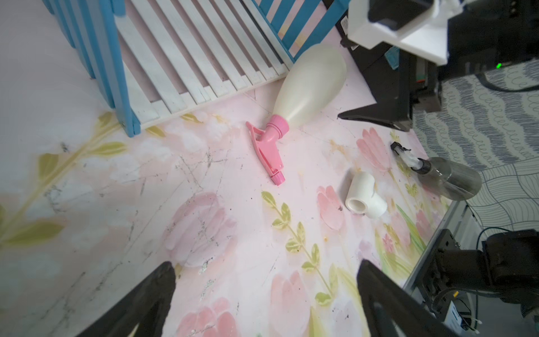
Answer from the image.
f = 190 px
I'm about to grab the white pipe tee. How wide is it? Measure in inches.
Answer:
2.4 inches
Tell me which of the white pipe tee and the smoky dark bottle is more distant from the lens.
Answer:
The smoky dark bottle
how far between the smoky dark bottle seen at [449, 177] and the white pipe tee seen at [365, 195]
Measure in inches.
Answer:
11.3 inches
